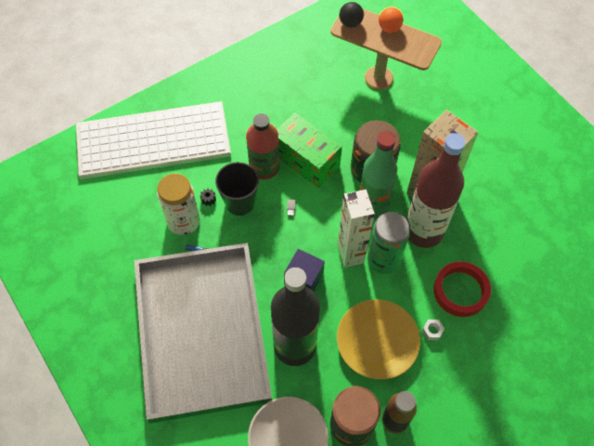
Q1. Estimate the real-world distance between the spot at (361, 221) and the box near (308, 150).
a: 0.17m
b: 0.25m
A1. b

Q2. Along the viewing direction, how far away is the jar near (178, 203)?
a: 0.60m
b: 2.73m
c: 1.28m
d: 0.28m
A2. c

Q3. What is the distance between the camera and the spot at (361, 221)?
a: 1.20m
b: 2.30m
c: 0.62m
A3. a

